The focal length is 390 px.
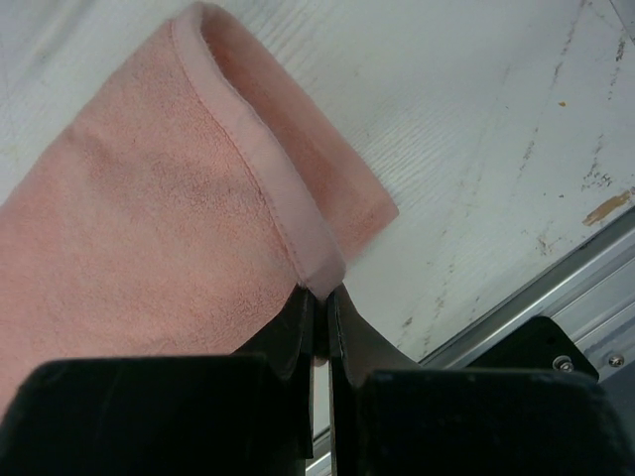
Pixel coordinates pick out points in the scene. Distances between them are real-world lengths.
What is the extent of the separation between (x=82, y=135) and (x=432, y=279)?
223mm

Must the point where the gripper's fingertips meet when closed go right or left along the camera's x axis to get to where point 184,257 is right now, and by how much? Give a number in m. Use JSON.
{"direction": "left", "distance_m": 0.077}

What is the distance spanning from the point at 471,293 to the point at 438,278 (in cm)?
2.7

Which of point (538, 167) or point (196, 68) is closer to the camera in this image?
point (196, 68)

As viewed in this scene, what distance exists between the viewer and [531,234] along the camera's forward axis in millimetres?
248

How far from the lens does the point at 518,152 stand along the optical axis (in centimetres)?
23.1

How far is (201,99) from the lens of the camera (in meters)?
0.196

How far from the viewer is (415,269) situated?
0.836 feet

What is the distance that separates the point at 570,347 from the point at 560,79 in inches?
6.80

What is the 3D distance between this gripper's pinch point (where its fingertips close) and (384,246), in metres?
0.108

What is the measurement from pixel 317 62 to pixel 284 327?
166 millimetres

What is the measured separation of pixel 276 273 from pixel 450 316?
0.131 meters

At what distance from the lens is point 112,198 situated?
0.701 ft

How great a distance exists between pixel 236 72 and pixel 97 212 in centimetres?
11.0

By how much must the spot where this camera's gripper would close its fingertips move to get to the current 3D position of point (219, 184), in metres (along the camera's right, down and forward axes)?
(-0.053, -0.049, 0.053)

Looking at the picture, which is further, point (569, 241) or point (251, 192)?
point (569, 241)

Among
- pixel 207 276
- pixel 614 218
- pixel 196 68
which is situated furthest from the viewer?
pixel 614 218

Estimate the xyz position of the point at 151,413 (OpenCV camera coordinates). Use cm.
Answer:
(-1.4, 1.3, 3.1)

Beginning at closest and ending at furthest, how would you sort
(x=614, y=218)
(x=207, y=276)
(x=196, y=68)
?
1. (x=196, y=68)
2. (x=207, y=276)
3. (x=614, y=218)

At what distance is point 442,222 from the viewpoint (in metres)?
0.244

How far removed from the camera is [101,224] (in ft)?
0.718

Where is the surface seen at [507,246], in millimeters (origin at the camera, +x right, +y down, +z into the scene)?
(117, 1, 251)

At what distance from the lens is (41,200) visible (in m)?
0.221

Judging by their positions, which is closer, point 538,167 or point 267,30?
point 267,30

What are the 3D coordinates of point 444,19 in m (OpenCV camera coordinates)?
(0.063, -0.120, 0.206)

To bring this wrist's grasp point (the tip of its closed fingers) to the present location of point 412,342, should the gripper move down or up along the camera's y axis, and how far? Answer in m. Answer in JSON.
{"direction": "down", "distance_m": 0.051}

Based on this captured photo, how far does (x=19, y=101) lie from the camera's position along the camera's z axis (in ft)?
0.710
